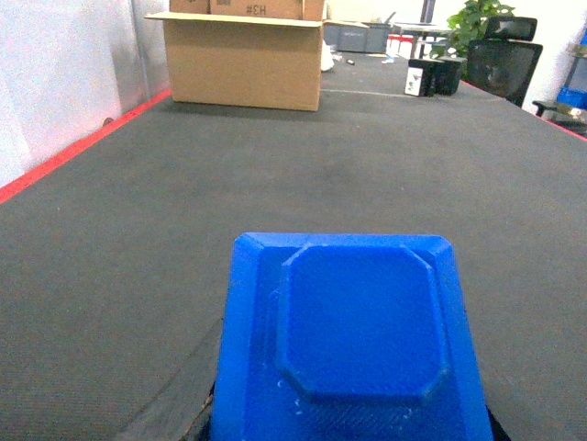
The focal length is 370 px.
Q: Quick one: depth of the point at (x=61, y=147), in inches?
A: Looks like 31.2 in.
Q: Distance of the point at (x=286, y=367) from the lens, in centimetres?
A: Roughly 6.1 cm.
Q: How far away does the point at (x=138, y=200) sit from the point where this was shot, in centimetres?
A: Roughly 60.0 cm from the viewpoint.
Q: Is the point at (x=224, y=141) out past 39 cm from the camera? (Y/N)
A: Y.
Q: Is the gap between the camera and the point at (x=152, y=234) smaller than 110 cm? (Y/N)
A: Y.
